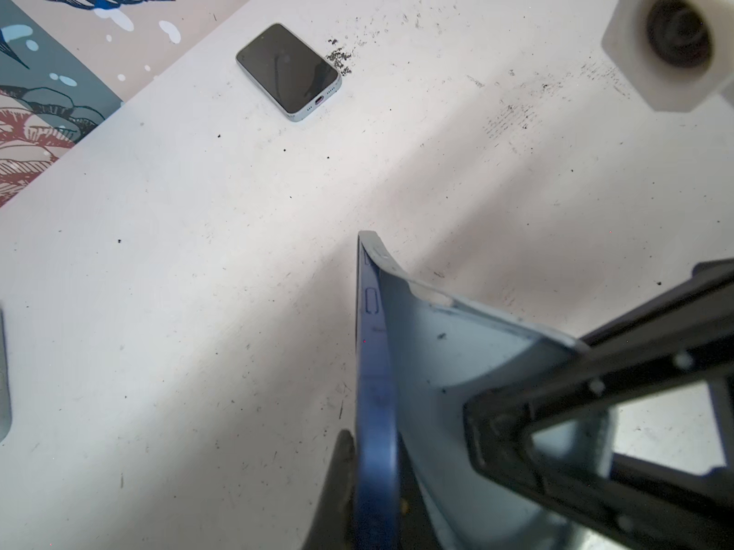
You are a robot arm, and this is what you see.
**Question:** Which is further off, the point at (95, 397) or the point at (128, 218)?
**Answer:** point at (128, 218)

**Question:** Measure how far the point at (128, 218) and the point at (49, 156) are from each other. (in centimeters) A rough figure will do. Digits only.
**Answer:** 21

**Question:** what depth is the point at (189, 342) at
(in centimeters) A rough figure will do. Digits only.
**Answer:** 28

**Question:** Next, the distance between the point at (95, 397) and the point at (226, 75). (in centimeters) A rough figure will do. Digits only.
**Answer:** 37

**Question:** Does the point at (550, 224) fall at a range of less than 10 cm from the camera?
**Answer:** no

